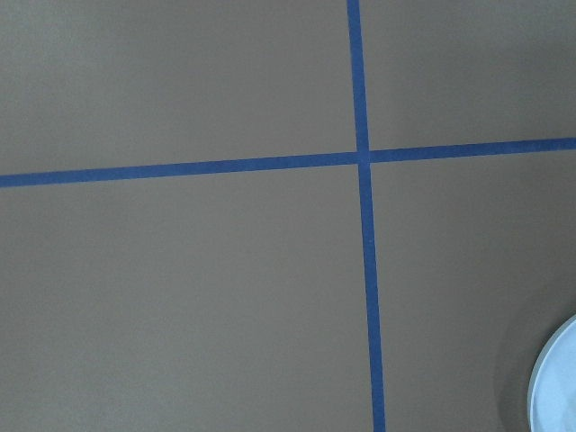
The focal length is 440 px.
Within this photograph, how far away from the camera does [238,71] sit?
351 mm

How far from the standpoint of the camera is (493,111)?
0.357 metres

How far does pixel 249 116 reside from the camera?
1.157ft

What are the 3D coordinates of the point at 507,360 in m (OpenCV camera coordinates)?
(0.151, 0.121, 0.367)

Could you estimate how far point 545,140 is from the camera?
36.4 centimetres

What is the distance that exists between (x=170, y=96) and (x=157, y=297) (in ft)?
0.530

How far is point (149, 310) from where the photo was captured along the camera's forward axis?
1.168 ft

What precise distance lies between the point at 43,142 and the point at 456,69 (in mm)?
337

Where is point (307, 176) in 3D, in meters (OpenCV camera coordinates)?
(-0.016, -0.032, 0.358)

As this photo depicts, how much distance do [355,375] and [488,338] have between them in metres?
0.114

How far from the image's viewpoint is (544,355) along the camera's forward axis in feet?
1.176

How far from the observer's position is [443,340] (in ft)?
1.194

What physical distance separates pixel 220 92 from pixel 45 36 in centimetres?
14.5

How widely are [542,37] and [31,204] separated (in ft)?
1.430

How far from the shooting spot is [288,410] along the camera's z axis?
0.362m

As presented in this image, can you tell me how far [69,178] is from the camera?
0.360 meters

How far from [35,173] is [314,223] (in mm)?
233

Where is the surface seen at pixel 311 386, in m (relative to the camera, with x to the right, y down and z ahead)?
(-0.012, 0.141, 0.362)
